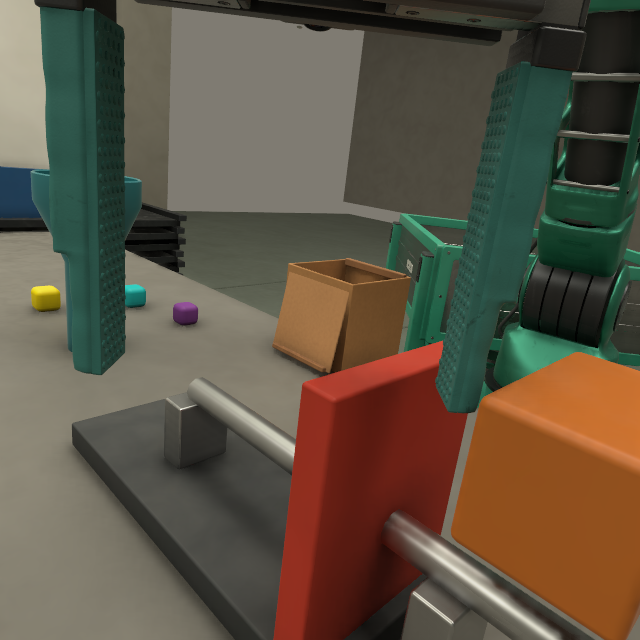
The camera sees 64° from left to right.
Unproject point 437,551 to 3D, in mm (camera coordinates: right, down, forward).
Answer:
(56, 110, 243)

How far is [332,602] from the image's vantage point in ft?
0.81

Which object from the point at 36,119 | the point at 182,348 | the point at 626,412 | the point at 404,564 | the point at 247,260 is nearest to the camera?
the point at 626,412

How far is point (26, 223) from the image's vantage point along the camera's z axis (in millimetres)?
1939

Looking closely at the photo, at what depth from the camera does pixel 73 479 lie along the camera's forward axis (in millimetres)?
398

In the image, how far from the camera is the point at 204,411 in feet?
1.27

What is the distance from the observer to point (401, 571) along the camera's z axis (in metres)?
0.29

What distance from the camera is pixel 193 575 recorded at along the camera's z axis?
0.31 metres

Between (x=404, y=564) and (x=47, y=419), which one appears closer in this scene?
(x=404, y=564)

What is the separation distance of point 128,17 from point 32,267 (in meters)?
6.87

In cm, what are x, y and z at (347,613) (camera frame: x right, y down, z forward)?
(1.4, 15.0, 26.1)

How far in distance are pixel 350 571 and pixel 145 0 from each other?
0.26 m

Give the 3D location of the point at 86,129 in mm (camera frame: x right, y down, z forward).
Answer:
(-74, -61, 162)

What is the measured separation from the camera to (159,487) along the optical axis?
1.203 ft

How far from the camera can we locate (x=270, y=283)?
4.58 metres

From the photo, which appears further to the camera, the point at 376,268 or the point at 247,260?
the point at 247,260

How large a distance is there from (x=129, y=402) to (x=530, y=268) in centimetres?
54.7

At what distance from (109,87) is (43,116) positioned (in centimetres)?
214.1

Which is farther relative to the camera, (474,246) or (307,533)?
(307,533)

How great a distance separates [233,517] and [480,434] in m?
0.23

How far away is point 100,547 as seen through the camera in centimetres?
33.6

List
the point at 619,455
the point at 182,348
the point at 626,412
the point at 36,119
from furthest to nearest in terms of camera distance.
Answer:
the point at 36,119 > the point at 182,348 > the point at 626,412 > the point at 619,455

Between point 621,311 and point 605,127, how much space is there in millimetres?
262
